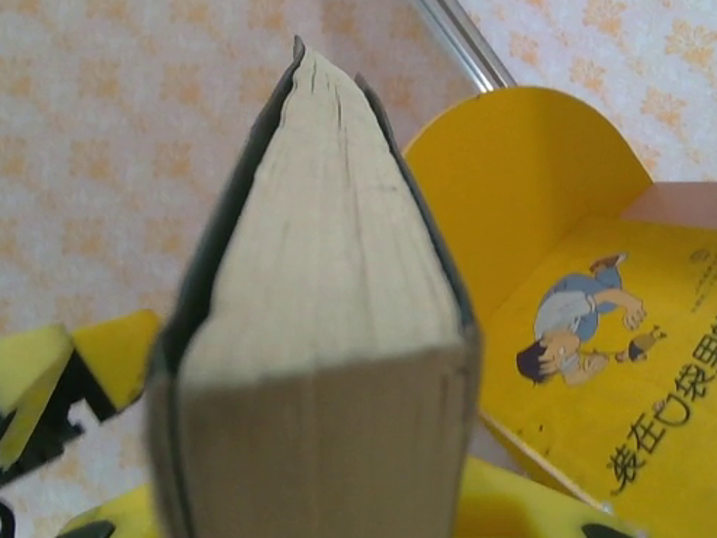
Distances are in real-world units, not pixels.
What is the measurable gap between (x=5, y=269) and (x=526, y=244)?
0.601 m

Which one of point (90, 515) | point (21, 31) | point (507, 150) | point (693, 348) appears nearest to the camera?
point (90, 515)

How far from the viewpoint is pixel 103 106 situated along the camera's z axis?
664 millimetres

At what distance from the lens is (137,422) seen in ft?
2.372

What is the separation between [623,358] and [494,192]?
5.29 inches

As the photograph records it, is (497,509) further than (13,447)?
No

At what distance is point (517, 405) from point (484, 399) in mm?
25

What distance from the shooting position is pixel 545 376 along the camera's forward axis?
0.970ft

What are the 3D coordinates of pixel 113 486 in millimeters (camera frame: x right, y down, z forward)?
(-313, 278, 726)

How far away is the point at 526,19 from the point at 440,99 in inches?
6.18

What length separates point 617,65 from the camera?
611mm

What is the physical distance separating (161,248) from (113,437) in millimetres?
247

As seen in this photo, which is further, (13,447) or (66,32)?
(66,32)

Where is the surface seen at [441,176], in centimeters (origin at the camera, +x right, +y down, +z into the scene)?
(5.1, -5.7, 34.8)

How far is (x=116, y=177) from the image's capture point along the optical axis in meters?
0.679

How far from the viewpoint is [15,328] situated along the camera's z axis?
67.0 centimetres

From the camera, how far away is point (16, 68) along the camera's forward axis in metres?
0.633

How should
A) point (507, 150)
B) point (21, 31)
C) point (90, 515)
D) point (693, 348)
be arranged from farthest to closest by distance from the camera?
point (21, 31), point (507, 150), point (693, 348), point (90, 515)

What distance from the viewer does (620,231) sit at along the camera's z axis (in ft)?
1.108

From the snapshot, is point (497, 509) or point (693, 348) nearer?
point (497, 509)

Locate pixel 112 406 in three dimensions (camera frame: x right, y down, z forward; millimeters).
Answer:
(-146, 81, 335)

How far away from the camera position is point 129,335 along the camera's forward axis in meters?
0.335

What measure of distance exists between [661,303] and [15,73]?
2.276 feet
